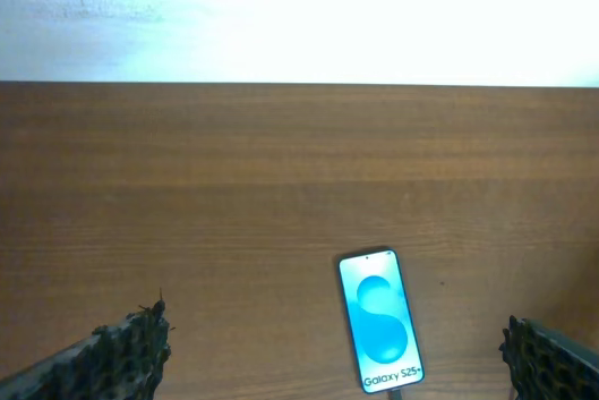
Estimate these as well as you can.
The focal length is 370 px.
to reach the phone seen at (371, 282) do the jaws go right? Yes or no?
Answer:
Yes.
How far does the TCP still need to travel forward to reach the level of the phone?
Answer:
Looking down the gripper's axis, the fingertips are behind the phone by 29.6 centimeters.
